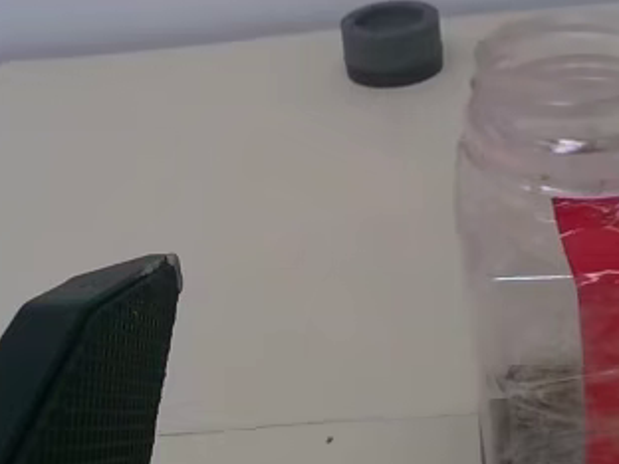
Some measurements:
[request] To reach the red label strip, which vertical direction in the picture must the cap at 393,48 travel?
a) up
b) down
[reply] b) down
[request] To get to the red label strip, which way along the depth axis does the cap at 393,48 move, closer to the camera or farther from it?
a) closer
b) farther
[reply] a) closer
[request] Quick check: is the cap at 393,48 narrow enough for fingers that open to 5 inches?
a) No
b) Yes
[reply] b) Yes
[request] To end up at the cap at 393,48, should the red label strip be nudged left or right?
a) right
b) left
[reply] b) left
